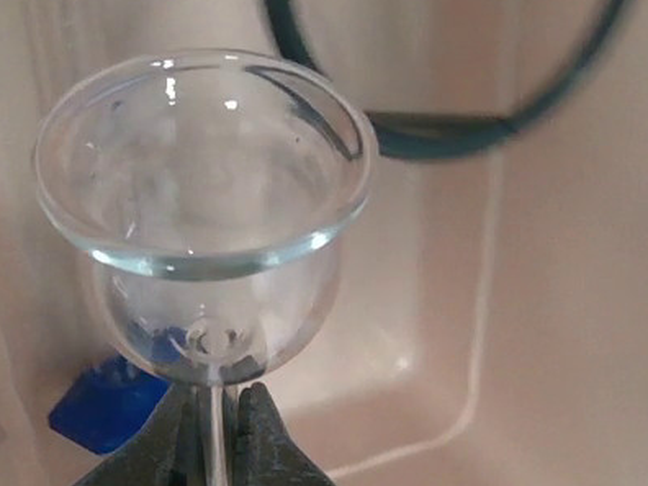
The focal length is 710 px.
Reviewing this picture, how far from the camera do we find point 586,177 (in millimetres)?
229

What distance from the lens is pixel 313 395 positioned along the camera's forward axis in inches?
12.62

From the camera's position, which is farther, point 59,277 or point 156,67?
point 59,277

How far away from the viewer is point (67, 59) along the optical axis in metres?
0.23

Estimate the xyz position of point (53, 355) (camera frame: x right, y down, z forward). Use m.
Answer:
(-0.101, 0.042, 0.253)

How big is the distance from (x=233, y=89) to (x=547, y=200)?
146 mm

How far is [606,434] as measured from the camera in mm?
242

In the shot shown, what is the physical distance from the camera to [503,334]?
0.28 meters

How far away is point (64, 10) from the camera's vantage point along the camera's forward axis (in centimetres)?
21.9

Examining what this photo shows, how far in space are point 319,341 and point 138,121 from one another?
197mm

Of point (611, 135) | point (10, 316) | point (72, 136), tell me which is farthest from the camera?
point (10, 316)

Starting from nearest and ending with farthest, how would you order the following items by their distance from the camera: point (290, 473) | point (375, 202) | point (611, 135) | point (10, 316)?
point (290, 473) < point (611, 135) < point (10, 316) < point (375, 202)

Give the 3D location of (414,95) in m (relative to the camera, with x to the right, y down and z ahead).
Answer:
(0.034, -0.056, 0.282)

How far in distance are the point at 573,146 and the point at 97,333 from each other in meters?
0.18

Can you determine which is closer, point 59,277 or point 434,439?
point 59,277

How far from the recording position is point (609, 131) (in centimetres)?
21.8

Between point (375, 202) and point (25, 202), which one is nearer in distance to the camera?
point (25, 202)

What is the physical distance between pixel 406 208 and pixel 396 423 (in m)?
0.10

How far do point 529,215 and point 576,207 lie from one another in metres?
0.02

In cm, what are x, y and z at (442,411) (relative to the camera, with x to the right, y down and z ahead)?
(5.2, 7.5, 31.5)

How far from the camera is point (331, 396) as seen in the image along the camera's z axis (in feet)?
1.06

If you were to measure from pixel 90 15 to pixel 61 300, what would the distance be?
0.10 meters

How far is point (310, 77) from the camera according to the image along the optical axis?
5.16 inches
